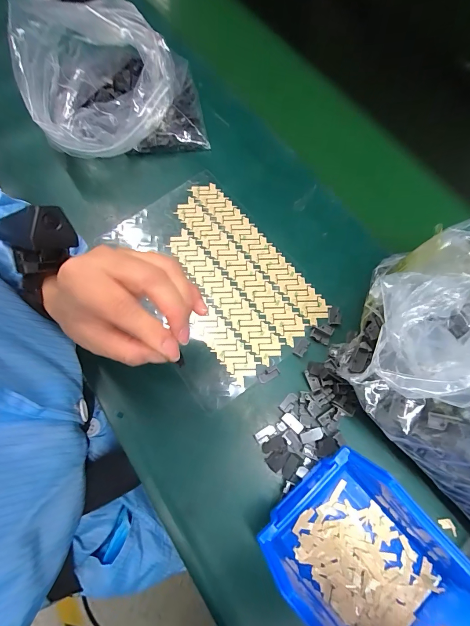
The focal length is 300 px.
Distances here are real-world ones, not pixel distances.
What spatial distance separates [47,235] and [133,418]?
0.18 metres

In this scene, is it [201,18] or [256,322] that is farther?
[201,18]

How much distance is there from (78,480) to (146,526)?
0.18 metres

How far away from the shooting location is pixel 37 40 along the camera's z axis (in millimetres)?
372

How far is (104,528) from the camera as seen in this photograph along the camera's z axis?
32.4cm

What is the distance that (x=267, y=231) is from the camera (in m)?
0.36

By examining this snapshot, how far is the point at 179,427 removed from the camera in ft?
0.96

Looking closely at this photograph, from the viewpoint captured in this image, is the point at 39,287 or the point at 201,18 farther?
the point at 201,18

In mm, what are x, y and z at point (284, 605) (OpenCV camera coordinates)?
(42, 251, 251)

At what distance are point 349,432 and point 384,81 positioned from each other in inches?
35.03

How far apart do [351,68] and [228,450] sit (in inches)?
38.35

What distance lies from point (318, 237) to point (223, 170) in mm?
156

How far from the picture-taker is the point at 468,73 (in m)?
0.62

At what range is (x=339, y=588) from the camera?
0.800 ft

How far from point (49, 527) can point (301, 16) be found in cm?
109.4

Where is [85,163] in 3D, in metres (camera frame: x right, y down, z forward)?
(-0.195, -0.194, 0.395)

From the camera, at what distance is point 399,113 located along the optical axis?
2.758ft

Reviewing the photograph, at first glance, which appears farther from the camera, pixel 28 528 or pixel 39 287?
pixel 39 287

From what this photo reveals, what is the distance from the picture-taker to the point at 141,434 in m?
0.29

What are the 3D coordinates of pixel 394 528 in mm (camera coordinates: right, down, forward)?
(139, 189, 259)

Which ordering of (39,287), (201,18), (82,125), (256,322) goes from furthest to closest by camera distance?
(201,18)
(82,125)
(256,322)
(39,287)

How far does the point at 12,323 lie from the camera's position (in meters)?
0.22

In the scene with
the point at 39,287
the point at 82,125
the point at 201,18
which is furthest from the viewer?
the point at 201,18
